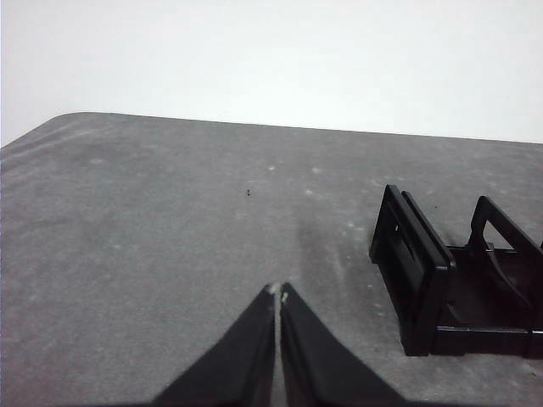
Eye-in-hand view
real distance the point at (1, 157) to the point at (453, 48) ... 716mm
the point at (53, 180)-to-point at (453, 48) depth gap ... 184mm
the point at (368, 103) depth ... 704mm
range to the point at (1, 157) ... 526mm
